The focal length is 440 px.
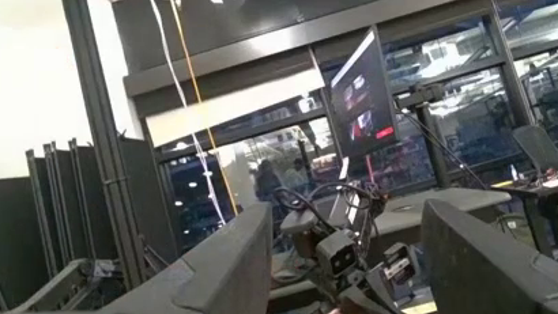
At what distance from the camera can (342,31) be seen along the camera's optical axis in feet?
11.388

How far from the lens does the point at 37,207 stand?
253.7 cm

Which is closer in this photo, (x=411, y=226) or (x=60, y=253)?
(x=411, y=226)

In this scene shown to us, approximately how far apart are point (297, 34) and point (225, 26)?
23.78 inches

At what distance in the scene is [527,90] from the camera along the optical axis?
11.064 ft

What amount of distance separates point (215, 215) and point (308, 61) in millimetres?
1451

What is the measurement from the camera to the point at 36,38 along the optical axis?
2935mm

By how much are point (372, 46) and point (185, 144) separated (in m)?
2.639

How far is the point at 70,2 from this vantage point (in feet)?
2.583

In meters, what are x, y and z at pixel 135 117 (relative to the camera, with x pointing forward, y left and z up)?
(3.632, 1.156, 0.323)

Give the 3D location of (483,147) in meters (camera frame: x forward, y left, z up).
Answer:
(3.404, -1.629, 0.076)

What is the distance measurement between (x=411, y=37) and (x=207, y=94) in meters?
1.722

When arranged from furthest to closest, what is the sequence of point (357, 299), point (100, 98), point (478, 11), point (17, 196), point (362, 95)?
point (478, 11)
point (17, 196)
point (362, 95)
point (100, 98)
point (357, 299)

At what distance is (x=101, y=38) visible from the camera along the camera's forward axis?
353.5 cm

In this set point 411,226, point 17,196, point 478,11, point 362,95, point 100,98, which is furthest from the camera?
point 478,11

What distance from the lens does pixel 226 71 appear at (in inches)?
142.84

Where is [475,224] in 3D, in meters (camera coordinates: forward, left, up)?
(0.086, -0.039, -0.014)

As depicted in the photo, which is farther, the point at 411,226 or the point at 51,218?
the point at 51,218

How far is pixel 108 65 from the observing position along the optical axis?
353.3 cm

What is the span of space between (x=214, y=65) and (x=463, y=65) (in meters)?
2.005

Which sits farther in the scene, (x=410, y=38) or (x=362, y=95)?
(x=410, y=38)

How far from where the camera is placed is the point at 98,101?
2.549ft

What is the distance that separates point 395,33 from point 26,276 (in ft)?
9.770
